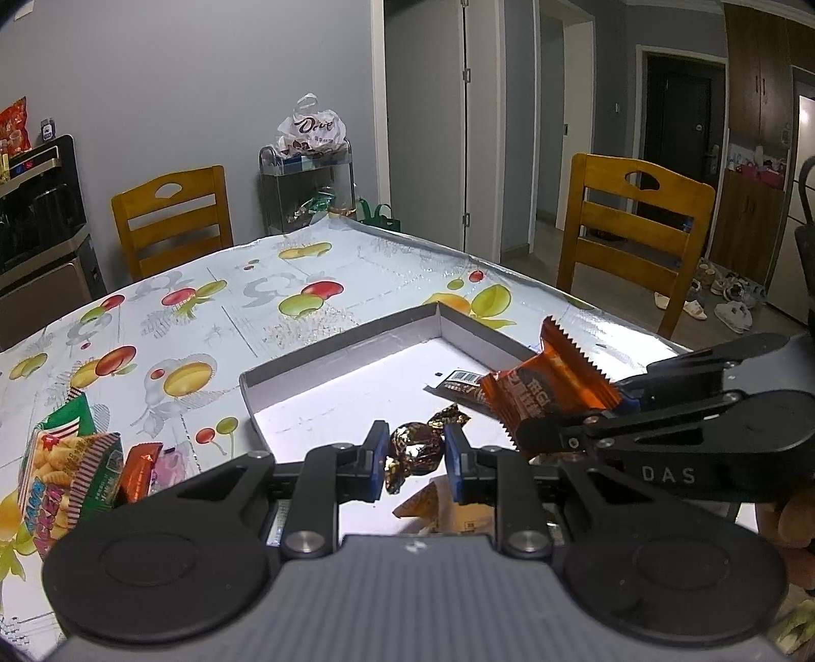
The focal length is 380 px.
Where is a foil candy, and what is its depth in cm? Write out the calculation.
Location: (416, 449)
Opposite edges: (409, 422), (436, 468)
Apparent size = √((436 − 409)² + (468 − 422)²) = 53 px
Physical size ≈ 2.1 cm
Depth = focal length × physical size ÷ apparent size = 380 × 2.1 ÷ 53 = 15.1 cm
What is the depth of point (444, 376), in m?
0.309
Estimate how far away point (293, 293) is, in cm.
46.3
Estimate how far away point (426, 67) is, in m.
2.087
